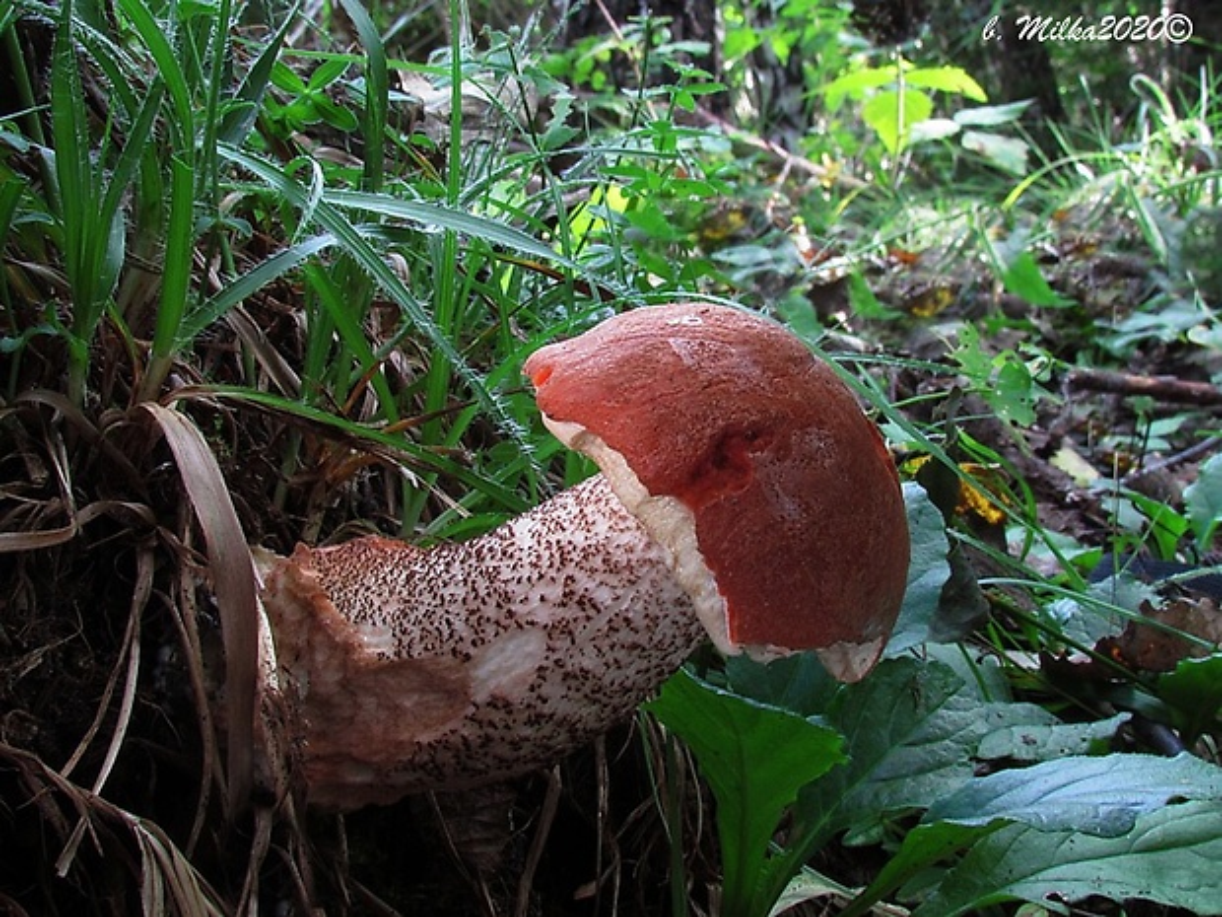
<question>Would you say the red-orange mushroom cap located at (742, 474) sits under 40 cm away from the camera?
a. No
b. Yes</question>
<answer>b</answer>
